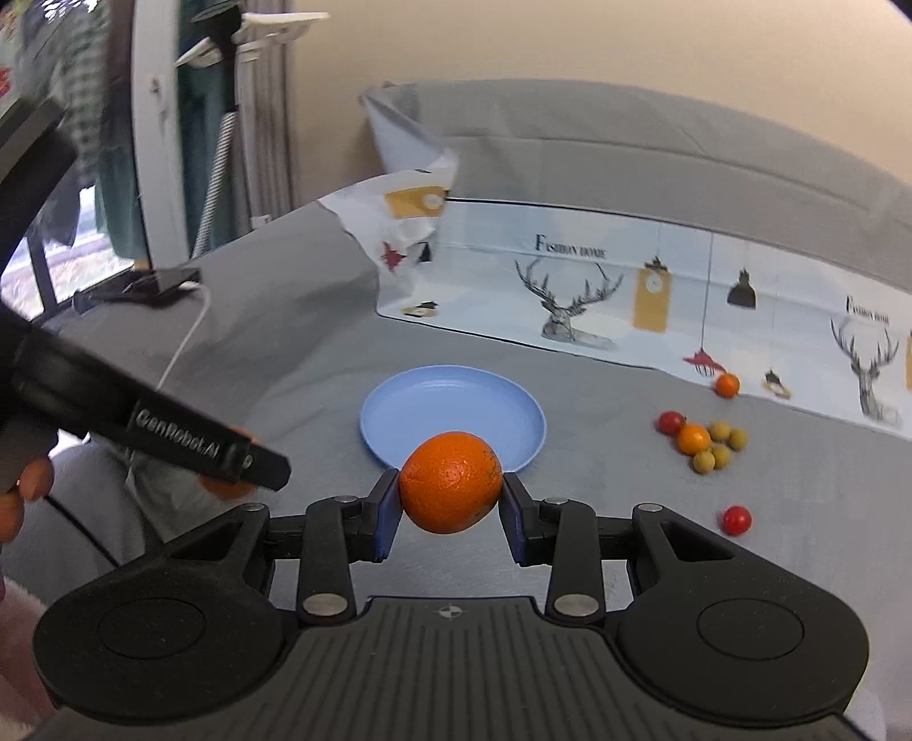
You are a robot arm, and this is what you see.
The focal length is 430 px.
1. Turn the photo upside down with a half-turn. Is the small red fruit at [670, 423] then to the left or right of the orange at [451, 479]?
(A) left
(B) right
(A)
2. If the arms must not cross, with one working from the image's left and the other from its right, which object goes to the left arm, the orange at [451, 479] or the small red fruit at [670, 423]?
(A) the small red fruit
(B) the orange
(B)
